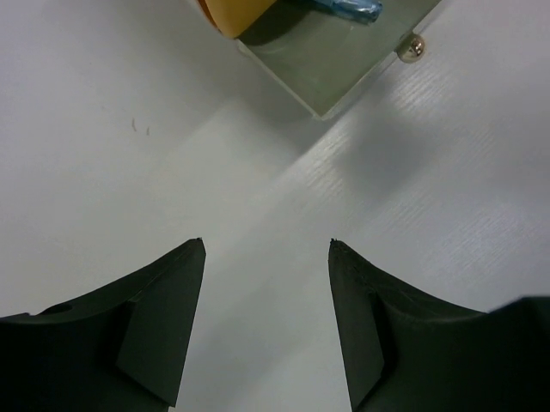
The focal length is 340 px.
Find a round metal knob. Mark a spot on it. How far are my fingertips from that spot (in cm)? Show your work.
Where the fingertips would meet: at (262, 248), depth ≈ 14.9 cm
Round metal knob: at (411, 49), depth ≈ 27.6 cm
Ahead = object depth - fingertip depth = 27.6 - 14.9 = 12.7 cm
Right of the fingertips ≈ 11.6 cm
Down from the fingertips ≈ -14.8 cm
Straight-line distance = √(ahead² + right² + down²) = √(12.7² + 11.6² + (-14.8)²) = 22.7 cm
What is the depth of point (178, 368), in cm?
11.5
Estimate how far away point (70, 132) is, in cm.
34.8
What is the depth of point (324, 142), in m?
0.34
